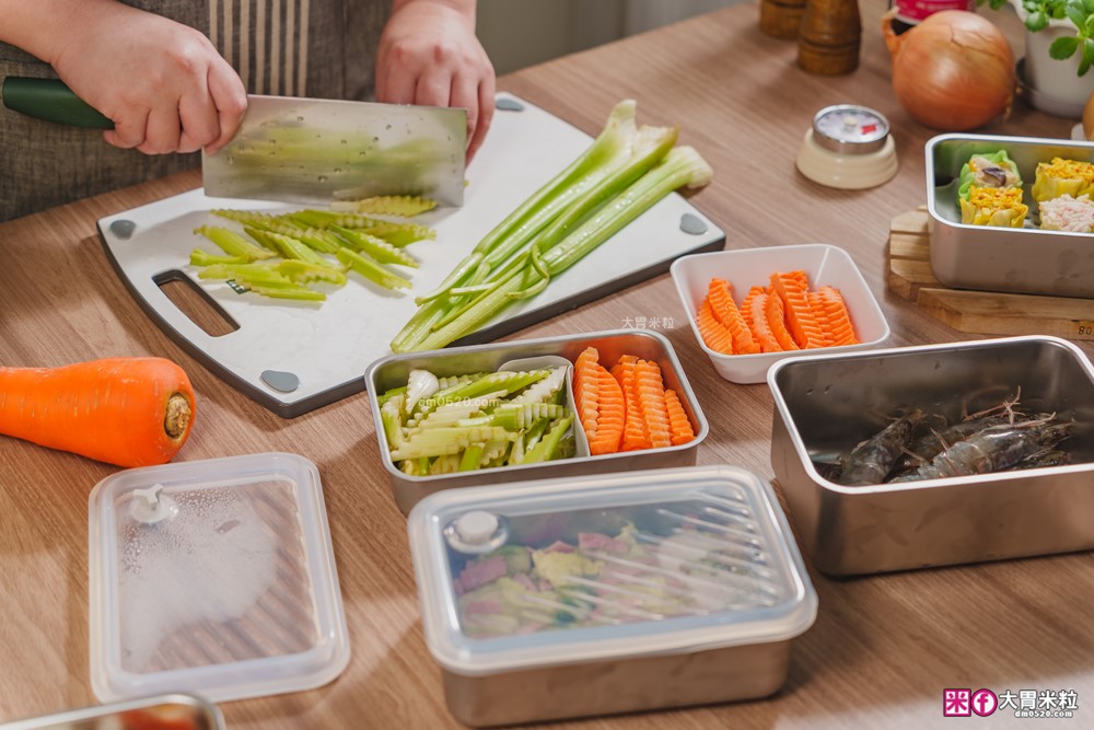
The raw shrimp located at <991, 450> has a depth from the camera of 98.8 cm.
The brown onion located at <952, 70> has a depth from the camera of 130.9 cm.
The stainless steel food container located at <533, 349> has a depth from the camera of 106.5 cm.
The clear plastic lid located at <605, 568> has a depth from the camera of 90.9 cm.
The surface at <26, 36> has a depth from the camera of 117.6 cm.
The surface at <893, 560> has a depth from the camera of 96.7 cm.
